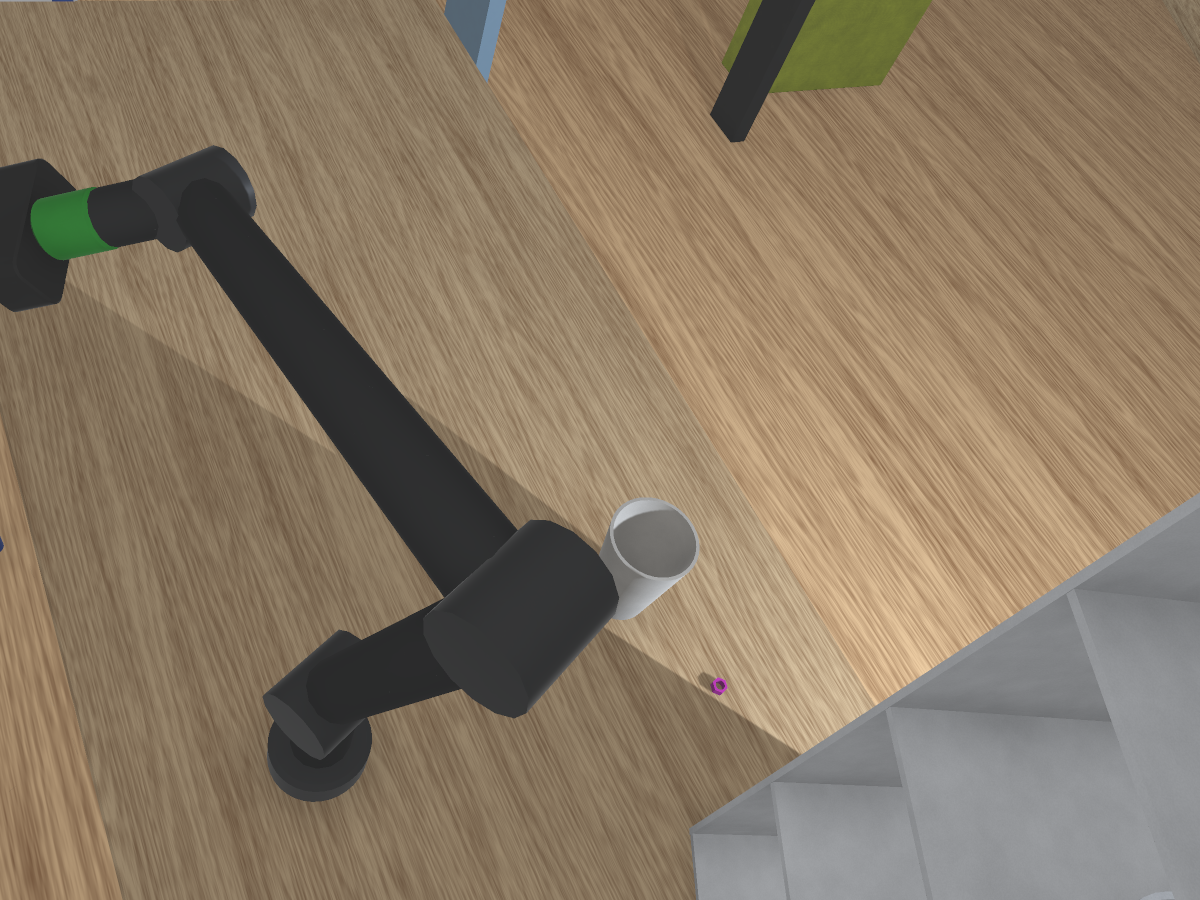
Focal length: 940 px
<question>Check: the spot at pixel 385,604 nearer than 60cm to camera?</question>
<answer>No</answer>
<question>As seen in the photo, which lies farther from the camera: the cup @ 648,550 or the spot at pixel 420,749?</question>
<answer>The cup @ 648,550</answer>
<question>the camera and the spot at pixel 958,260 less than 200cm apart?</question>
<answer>No</answer>
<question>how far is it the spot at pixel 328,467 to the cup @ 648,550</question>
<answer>About 30.1cm</answer>
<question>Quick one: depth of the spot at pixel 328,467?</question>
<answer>About 86.0cm</answer>
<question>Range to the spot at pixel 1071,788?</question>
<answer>About 53.4cm</answer>
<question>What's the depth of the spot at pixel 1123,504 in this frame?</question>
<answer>About 231.6cm</answer>
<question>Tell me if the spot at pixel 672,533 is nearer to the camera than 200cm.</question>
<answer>Yes</answer>
